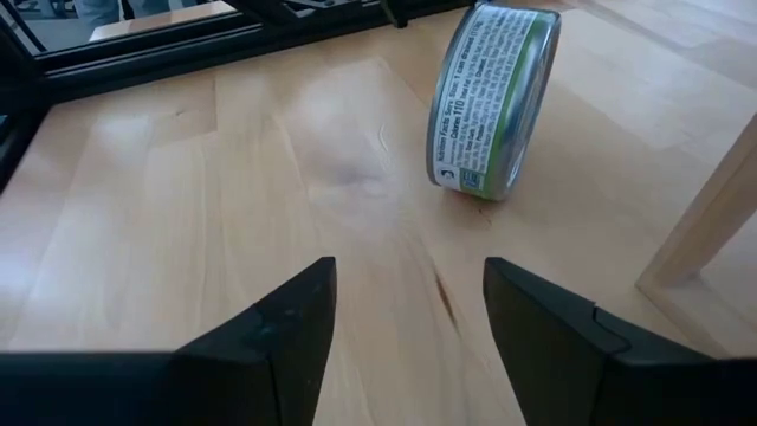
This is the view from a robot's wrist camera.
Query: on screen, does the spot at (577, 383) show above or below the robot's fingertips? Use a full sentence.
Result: The spot at (577, 383) appears below the robot's fingertips in the frame.
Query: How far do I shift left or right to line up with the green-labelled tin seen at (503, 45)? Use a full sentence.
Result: The left/right displacement of the green-labelled tin seen at (503, 45) relative to the tool tip is 4.0 centimetres to the right.
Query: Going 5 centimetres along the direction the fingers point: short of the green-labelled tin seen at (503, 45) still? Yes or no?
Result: Yes.
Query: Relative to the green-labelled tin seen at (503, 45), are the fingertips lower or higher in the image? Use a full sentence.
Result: In the image, the fingertips appear lower than the green-labelled tin seen at (503, 45).
